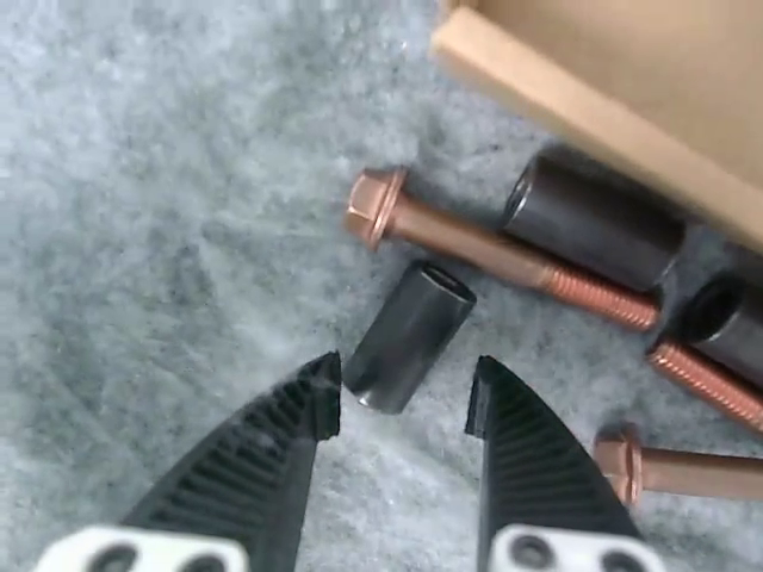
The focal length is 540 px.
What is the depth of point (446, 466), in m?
0.14
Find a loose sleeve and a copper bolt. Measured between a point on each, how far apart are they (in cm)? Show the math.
Loose sleeve: pixel (408, 337), depth ≈ 12.5 cm
Copper bolt: pixel (465, 238), depth ≈ 12.3 cm
Difference across the image ≈ 2.6 cm
Depth difference = 12.5 − 12.3 = 0.2 cm
Distance = √(difference across the image² + depth difference²) = √(2.6² + 0.2²) = 2.6 cm
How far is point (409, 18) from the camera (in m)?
0.12
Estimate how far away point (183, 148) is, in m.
0.14
